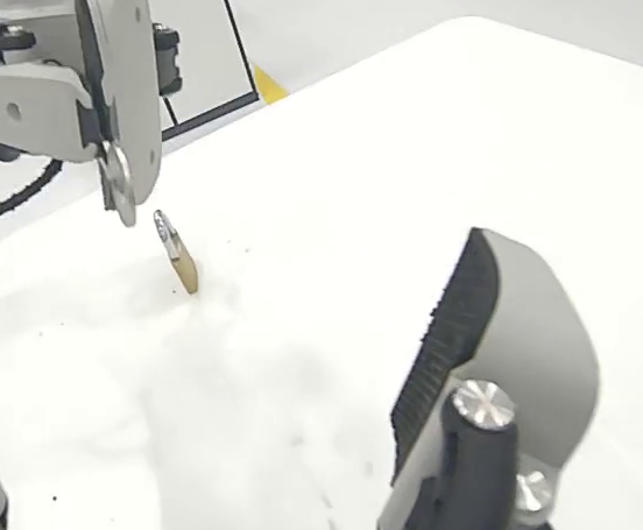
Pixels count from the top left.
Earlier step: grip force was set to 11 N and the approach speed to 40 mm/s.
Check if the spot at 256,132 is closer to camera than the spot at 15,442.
Nope

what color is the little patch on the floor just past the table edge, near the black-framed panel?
The patch is yellow.

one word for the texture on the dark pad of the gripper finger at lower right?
Ridged

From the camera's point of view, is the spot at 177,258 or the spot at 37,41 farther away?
The spot at 177,258

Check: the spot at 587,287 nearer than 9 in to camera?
Nope

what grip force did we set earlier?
11 N

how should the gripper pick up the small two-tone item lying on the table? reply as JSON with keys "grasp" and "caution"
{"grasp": "close the fingers across its narrow sides", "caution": "approach slowly so it isn't knocked over or pushed away"}

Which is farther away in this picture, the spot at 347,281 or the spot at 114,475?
The spot at 347,281

